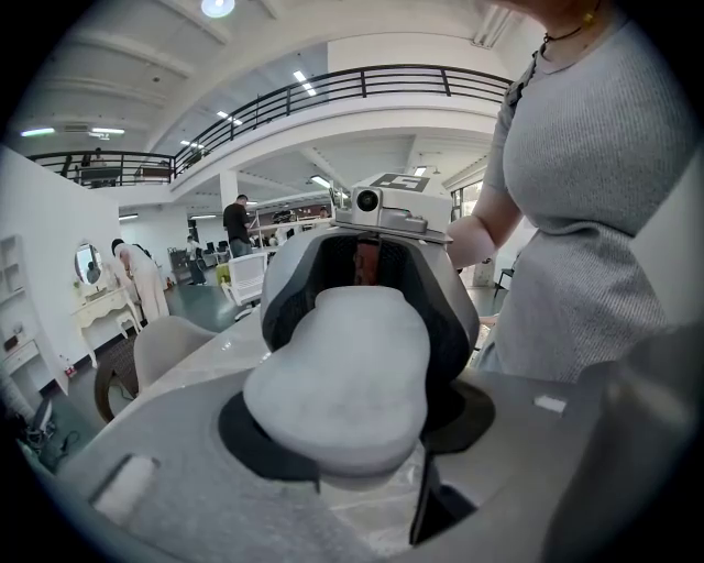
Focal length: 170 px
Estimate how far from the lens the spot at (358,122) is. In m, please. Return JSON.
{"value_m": 1.817}
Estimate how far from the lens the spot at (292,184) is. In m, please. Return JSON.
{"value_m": 4.795}
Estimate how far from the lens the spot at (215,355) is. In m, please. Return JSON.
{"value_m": 0.374}
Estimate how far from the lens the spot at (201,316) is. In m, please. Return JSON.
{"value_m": 2.153}
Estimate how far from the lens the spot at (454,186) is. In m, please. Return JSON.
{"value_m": 4.640}
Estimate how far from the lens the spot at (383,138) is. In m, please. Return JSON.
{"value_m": 2.425}
